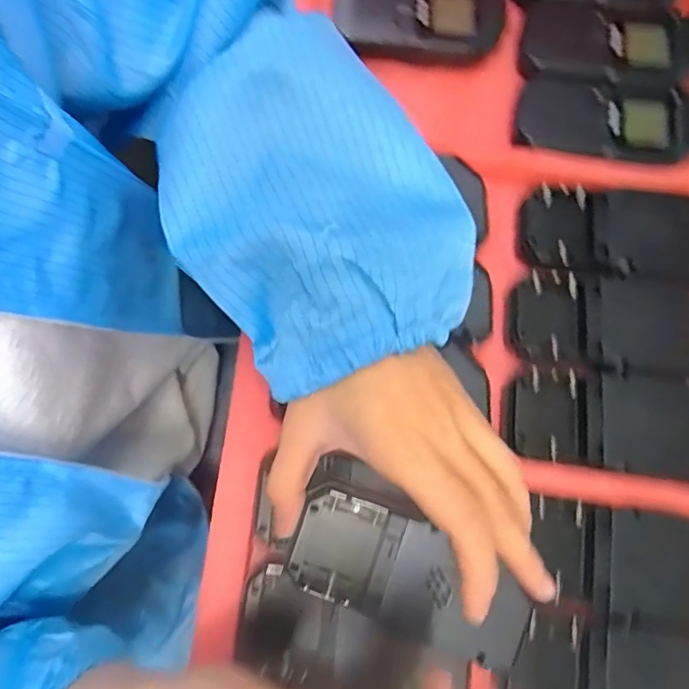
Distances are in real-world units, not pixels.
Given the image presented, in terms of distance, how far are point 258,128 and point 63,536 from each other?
0.778ft

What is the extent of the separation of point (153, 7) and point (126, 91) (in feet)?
0.14

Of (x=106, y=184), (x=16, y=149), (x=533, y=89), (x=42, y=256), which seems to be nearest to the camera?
(x=16, y=149)

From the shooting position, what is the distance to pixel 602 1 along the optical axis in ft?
1.18

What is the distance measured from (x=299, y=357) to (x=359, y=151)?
108 mm

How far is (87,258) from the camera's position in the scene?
0.27m

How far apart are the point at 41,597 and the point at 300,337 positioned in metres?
0.24

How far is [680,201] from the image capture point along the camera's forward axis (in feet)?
1.07

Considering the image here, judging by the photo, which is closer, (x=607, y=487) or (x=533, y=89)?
(x=607, y=487)

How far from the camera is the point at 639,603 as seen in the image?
0.894 feet

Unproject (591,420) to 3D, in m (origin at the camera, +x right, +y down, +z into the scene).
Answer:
(0.138, 0.043, 0.298)

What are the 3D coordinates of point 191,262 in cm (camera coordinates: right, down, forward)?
(-7.3, -3.9, 24.0)

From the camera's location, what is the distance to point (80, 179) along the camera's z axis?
0.843 feet

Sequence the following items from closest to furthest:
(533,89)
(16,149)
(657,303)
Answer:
(16,149)
(657,303)
(533,89)

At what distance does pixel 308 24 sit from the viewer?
0.27m

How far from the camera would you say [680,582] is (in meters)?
0.28

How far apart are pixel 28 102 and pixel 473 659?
318 mm

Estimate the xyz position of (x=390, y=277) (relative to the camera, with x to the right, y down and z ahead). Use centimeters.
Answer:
(1.9, -3.0, 23.0)

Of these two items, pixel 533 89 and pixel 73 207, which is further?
pixel 533 89

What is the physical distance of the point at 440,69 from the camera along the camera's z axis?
0.36 metres

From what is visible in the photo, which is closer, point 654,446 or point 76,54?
point 76,54

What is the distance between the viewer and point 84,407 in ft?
1.00

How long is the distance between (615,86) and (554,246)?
0.391 ft
